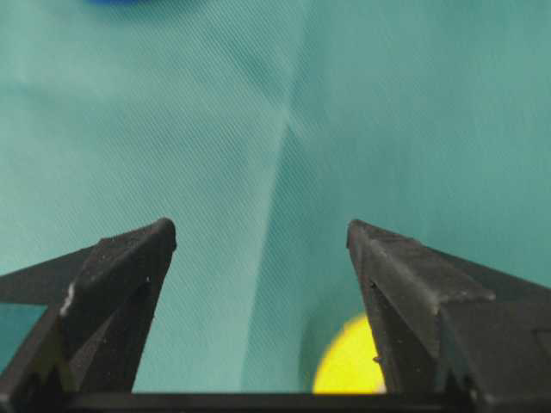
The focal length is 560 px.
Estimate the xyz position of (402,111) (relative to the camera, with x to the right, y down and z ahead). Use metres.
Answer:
(0.050, -0.040, 0.215)

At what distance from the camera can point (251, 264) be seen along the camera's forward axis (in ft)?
0.687

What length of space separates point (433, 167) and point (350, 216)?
3.6cm

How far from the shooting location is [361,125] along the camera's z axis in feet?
0.707

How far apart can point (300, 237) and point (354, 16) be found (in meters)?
0.091

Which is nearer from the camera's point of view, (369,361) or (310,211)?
(369,361)

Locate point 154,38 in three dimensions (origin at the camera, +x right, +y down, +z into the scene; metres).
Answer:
(-0.048, -0.072, 0.227)

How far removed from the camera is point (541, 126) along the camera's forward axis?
210 mm

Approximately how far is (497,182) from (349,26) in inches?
3.29

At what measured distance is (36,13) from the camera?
9.13 inches

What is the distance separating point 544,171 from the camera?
20.7cm

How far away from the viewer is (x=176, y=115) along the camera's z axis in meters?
0.221

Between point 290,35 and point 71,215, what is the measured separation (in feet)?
0.366

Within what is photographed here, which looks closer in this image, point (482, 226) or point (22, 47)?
point (482, 226)

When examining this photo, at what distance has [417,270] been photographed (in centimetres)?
11.0

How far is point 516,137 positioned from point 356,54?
6.8cm

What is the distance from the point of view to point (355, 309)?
20.4 centimetres

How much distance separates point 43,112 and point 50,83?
0.013 metres

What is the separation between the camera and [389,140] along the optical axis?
8.41 inches

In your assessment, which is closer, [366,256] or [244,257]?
[366,256]

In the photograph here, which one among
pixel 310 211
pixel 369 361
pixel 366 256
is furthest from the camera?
pixel 310 211

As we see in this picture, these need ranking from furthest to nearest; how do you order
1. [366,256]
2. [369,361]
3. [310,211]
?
[310,211] > [369,361] > [366,256]

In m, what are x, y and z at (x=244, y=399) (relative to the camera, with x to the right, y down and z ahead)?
(-0.004, 0.026, 0.078)
